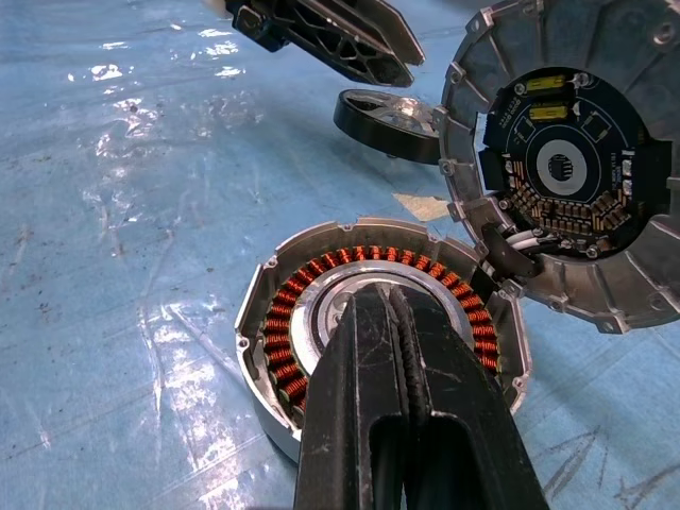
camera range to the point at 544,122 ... 11.4 cm
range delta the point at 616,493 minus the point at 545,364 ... -3.1 cm
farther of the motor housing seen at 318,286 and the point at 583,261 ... the motor housing seen at 318,286
